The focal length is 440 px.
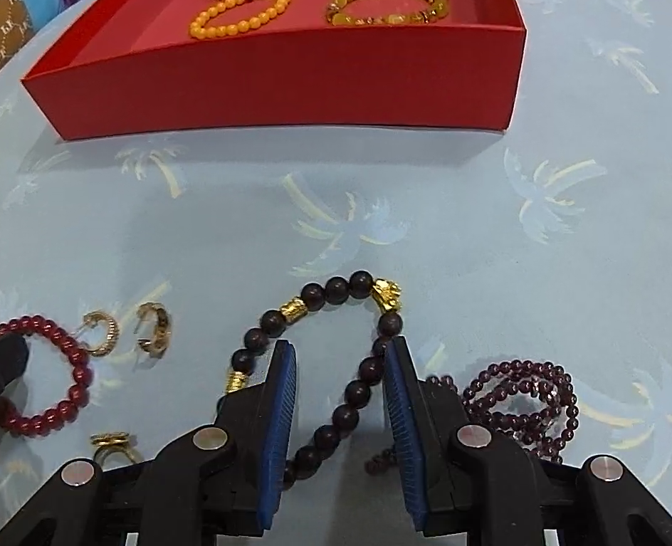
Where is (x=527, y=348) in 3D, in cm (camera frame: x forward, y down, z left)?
(12.8, 2.4, -6.0)

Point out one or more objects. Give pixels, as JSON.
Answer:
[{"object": "dark bracelet", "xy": [329, 373]}]

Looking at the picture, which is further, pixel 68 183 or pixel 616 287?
pixel 68 183

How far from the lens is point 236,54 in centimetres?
15.4

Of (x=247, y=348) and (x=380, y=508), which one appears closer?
(x=380, y=508)

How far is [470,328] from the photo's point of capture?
135 mm

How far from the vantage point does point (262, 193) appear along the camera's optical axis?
17.2 cm

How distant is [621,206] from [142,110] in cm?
21.7

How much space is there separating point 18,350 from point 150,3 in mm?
262

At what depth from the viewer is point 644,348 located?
0.120 metres

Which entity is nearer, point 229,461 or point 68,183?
point 229,461

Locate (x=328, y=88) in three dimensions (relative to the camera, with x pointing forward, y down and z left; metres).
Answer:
(0.165, -0.073, 0.003)

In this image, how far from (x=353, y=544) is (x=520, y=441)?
0.056 metres

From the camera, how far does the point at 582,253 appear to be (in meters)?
0.140

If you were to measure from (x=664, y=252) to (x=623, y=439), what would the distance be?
2.91 inches

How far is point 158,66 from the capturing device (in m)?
0.162

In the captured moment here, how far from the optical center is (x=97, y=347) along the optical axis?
14.8cm

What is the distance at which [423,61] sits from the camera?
14.6 cm
